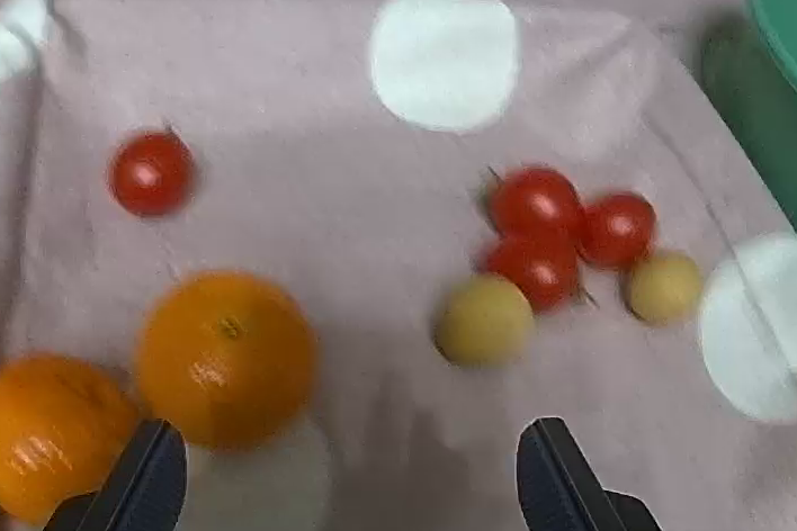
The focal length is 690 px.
[request] If the cherry tomato at (x=151, y=170) were nudged slightly to the right in the image, would the gap between it and the red tomato at (x=620, y=221) in the photo shrink?
[reply] yes
[request] If a strip of tape covers one side edge of the picture far enough to hide the cherry tomato at (x=151, y=170) but not the red tomato at (x=620, y=221), which edge is it on: right or left?
[reply] left
